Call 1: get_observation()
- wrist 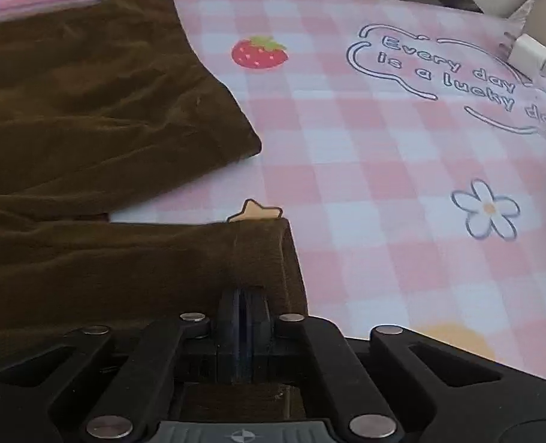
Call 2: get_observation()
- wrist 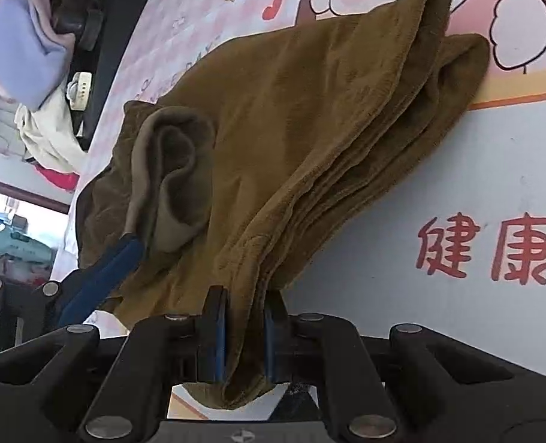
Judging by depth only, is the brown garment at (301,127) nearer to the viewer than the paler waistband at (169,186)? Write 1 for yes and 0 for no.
1
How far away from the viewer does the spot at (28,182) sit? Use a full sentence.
The scene depth at the spot at (28,182) is 248.0 centimeters.
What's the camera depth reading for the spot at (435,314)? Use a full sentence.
The z-distance from the camera to the spot at (435,314) is 17.5 centimeters.
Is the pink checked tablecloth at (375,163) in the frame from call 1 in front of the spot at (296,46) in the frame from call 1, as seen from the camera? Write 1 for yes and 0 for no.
1
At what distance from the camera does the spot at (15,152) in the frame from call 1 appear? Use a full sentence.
Looking through the camera, the spot at (15,152) in the frame from call 1 is about 20.2 centimeters away.
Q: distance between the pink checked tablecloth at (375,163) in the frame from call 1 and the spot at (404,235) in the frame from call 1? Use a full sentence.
The distance of the pink checked tablecloth at (375,163) in the frame from call 1 from the spot at (404,235) in the frame from call 1 is about 4.6 centimeters.
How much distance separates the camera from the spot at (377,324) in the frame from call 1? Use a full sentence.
The image puts the spot at (377,324) in the frame from call 1 at a depth of 18.0 centimeters.
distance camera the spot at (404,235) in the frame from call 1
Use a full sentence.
Relative to the camera, the spot at (404,235) in the frame from call 1 sits at a depth of 20.8 centimeters.
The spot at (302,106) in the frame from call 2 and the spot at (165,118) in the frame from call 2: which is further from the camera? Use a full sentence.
Comparing how far the spot at (302,106) in the frame from call 2 and the spot at (165,118) in the frame from call 2 are from the camera, the farther is the spot at (165,118) in the frame from call 2.
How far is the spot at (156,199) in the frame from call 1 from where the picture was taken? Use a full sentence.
Measured from the camera, the spot at (156,199) in the frame from call 1 is 20.6 centimeters away.
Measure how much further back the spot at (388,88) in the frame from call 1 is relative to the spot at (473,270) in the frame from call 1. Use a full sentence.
The spot at (388,88) in the frame from call 1 sits deeper in the scene than the spot at (473,270) in the frame from call 1, by 7.6 centimeters.
